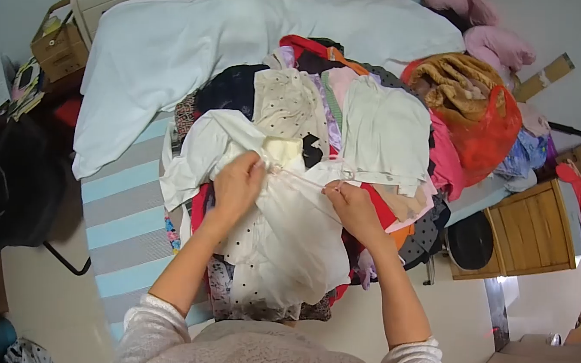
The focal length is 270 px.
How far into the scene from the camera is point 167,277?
1.168ft

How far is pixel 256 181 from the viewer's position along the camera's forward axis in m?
0.45

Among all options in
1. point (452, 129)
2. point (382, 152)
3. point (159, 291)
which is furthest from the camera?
point (452, 129)

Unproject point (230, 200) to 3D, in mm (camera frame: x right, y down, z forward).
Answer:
(-96, 29, 420)

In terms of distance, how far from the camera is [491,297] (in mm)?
1467

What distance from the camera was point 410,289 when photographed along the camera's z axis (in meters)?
0.34

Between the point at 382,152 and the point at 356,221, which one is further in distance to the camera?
the point at 382,152

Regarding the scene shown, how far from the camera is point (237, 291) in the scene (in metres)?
0.65

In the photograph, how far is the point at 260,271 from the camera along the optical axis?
1.972 ft

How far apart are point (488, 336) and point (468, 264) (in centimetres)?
107.1

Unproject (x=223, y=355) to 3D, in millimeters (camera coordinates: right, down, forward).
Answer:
(-80, 197, 248)

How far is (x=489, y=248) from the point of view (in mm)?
1027

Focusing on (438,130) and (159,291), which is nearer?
(159,291)

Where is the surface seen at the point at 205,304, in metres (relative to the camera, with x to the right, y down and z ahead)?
(-0.247, 0.345, 0.670)

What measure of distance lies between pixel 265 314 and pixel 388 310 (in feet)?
1.37

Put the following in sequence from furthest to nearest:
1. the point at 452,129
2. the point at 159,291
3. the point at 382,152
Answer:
the point at 452,129, the point at 382,152, the point at 159,291

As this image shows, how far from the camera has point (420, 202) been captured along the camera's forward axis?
0.69 metres

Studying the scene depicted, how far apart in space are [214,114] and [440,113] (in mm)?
683

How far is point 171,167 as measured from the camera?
70.6 cm

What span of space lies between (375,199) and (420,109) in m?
0.29

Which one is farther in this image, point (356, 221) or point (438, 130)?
point (438, 130)

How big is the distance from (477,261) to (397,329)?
1013 mm

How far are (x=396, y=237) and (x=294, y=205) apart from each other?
391 millimetres
